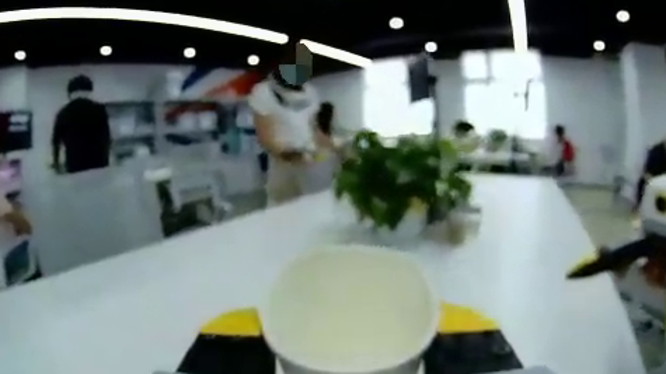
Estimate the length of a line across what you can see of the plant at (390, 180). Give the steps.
Physical size ≈ 36.0 cm
Endpoints: (337, 175), (470, 189)
Size in pixels = sqrt((470 - 337)^2 + (189 - 175)^2) = 134 px
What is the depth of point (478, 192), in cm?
135.5
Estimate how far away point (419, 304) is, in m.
0.090
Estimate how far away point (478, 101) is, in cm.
503.9
